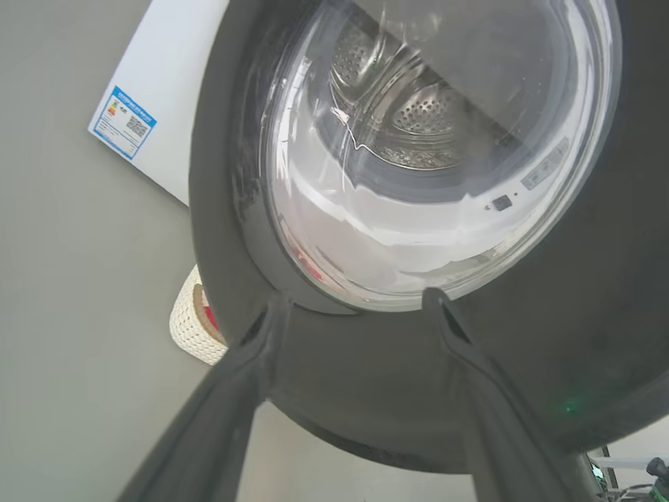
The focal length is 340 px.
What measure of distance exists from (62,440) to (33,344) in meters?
0.124

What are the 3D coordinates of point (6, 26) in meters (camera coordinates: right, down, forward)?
(-0.537, -0.368, 0.559)

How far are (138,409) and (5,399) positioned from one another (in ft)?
0.495

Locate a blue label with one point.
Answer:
(121,121)

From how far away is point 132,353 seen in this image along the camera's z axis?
0.509 metres

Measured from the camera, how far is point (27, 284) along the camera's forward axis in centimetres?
44.5

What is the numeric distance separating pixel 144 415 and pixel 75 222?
306mm

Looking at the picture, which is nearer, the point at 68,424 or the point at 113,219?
the point at 68,424

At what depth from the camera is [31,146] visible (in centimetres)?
52.1

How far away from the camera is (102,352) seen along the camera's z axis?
0.478 meters

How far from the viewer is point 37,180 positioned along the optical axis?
1.670 feet

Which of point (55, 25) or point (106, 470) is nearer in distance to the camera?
point (106, 470)

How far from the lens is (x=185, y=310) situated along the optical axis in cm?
53.8

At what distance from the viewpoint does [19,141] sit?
1.674 ft

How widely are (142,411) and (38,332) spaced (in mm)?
169

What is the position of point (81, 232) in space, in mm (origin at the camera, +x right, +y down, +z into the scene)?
(-381, -28, 525)

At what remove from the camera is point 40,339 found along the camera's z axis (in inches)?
16.94
